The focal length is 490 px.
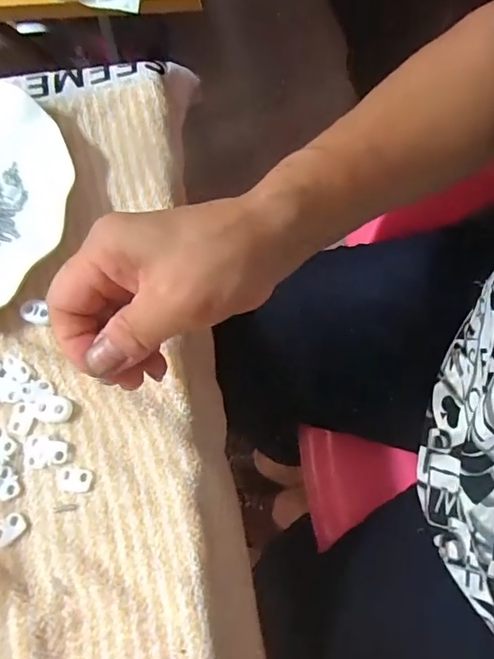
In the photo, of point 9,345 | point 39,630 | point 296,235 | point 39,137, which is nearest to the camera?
point 296,235

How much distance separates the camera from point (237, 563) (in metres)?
0.340

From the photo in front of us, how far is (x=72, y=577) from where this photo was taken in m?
0.277

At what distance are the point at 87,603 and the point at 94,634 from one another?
1.6 cm

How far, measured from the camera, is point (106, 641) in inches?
10.66

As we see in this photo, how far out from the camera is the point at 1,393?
30.3 centimetres

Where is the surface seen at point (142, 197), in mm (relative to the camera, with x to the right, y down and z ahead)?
(-72, -92, 340)

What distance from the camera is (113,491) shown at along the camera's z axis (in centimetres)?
28.8

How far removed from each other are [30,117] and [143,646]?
0.334 meters

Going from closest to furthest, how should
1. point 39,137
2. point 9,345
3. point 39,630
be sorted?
point 39,630 → point 9,345 → point 39,137

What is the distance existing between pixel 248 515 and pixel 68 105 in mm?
553

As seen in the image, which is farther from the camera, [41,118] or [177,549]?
[41,118]

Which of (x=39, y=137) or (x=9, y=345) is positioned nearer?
(x=9, y=345)

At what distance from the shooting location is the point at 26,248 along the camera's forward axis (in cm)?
32.1

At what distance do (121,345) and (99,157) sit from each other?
187mm

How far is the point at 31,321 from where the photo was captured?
31.6 cm

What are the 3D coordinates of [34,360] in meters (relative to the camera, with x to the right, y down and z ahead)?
(-0.127, 0.018, 0.304)

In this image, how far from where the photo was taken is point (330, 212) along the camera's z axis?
0.244m

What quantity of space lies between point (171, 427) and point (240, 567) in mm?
123

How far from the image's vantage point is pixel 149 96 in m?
0.359

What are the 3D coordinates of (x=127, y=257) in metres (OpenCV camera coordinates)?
(-0.050, -0.031, 0.210)

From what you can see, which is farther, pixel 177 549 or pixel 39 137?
pixel 39 137

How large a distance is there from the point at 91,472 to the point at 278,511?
1.469 feet
